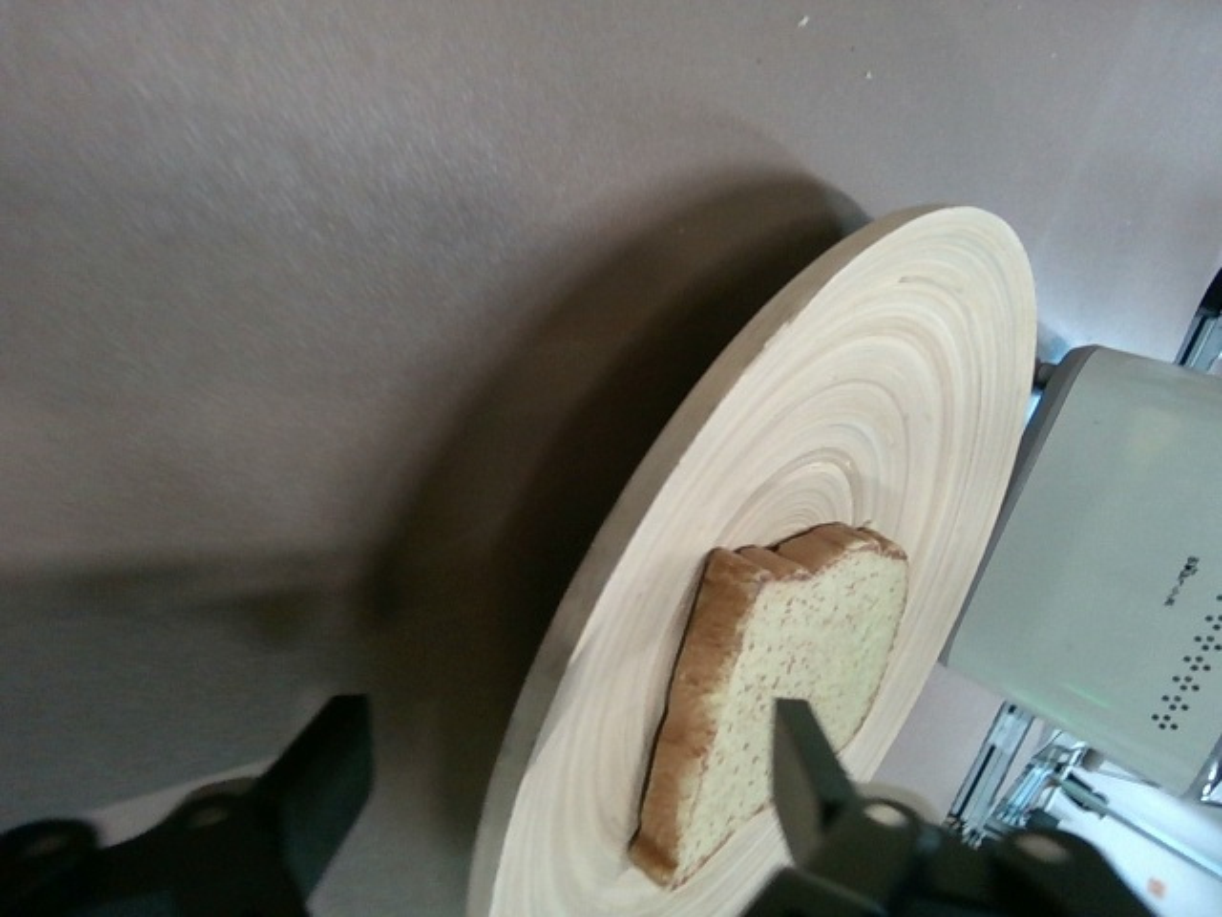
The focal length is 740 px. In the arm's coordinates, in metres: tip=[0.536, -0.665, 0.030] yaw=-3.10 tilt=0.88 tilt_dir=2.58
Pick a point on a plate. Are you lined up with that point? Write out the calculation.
Plate: pixel (867, 400)
Where the gripper would land, going straight down: (558, 736)
Offset right in the picture ~ 0.145 m
Offset up in the picture ~ 0.029 m
Picture right, in the arm's axes = (cos(yaw), sin(yaw)) = (cos(-3.10), sin(-3.10)) = (-0.999, -0.042)
Picture up, in the arm's axes = (-sin(yaw), cos(yaw)) = (0.042, -0.999)
Move = offset right * picture right + offset up * picture up = 0.145 * (-0.999, -0.042) + 0.029 * (0.042, -0.999) = (-0.144, -0.035) m
Goal = tip + move = (0.536, -0.665) + (-0.144, -0.035) = (0.392, -0.700) m
Distance to move = sqrt((-0.144)**2 + (-0.035)**2) = 0.148 m
Lined up (within 0.02 m)? 0.148 >= 0.02, so no
